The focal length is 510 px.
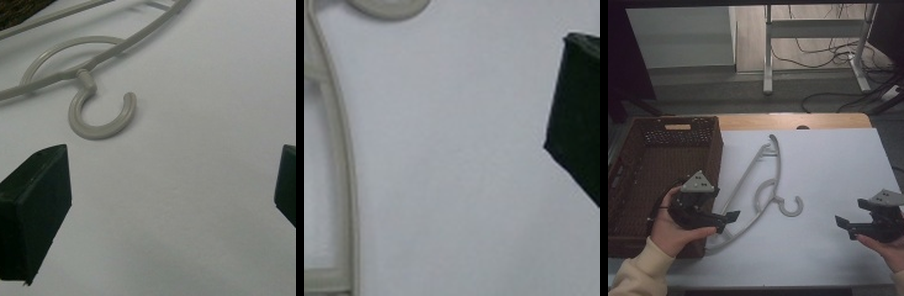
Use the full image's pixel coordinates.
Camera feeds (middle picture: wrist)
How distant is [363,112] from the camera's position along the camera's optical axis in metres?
0.260

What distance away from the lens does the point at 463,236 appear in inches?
9.90

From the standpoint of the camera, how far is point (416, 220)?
24.7 centimetres

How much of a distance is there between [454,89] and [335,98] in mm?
68

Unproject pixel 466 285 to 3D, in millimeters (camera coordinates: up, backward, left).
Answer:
(-62, -243, -5)

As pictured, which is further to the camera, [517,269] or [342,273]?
[517,269]

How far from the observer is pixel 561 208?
276 millimetres

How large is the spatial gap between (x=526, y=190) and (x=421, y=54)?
9.2cm

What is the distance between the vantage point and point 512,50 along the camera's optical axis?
31.0cm

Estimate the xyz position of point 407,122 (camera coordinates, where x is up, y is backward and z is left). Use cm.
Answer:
(1.4, -26.7, 2.4)

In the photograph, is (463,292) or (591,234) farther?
(591,234)

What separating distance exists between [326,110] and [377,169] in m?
0.040

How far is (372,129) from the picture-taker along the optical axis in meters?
0.258

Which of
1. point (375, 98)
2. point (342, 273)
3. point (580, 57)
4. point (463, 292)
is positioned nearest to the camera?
point (580, 57)

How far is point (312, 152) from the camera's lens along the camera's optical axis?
243 millimetres

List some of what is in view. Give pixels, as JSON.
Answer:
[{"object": "hanger", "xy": [326, 98]}]

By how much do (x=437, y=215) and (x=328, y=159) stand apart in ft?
0.195

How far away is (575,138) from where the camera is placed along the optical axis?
0.108m
